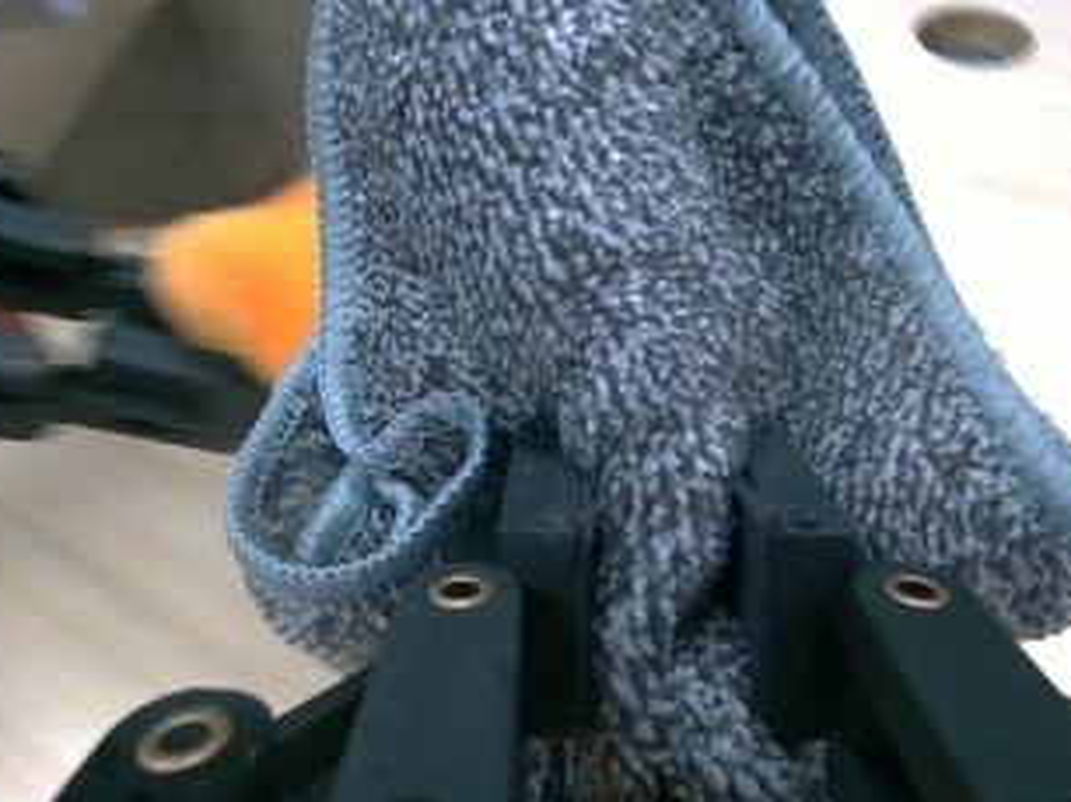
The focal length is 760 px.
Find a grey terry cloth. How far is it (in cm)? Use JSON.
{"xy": [631, 267], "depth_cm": 8.4}
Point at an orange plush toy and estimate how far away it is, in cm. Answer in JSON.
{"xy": [236, 271], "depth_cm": 14.1}
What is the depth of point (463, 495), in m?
0.087
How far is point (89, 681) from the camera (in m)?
0.196
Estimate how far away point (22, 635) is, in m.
0.205
